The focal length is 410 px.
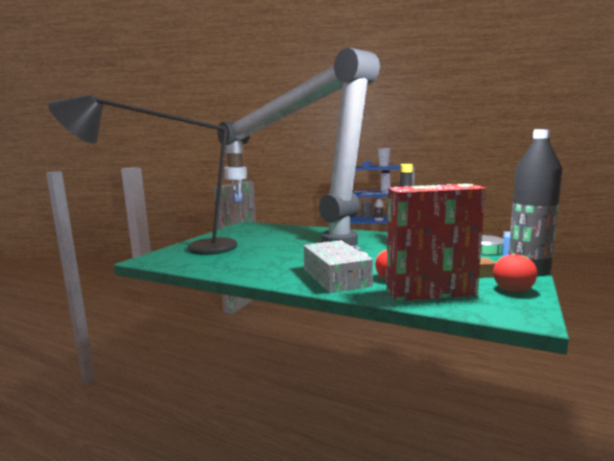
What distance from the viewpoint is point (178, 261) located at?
3.521ft

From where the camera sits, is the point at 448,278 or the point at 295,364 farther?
the point at 295,364

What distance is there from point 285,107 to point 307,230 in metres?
0.411

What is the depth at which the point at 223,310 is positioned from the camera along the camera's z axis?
2.623m

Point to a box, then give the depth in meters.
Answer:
(338, 266), 0.817 meters

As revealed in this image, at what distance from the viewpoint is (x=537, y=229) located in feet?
2.823

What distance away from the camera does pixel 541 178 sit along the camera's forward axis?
0.837 meters

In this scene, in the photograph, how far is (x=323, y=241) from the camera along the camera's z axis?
1.176 m

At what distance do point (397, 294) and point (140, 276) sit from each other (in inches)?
25.49

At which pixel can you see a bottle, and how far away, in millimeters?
[536,204], 851 millimeters

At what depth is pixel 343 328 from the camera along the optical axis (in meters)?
2.324

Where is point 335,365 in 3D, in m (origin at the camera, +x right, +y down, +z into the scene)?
(0.137, 0.651, 1.957)

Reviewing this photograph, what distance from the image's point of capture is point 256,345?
217.0 centimetres

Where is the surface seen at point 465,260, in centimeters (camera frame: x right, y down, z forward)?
(30.3, 5.8, 77.2)

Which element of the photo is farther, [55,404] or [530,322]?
[55,404]

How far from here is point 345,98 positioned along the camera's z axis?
105.2cm

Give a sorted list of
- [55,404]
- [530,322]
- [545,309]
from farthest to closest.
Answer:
[55,404], [545,309], [530,322]

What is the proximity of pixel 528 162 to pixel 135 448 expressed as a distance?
61.12 inches

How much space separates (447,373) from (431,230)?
136.1 cm
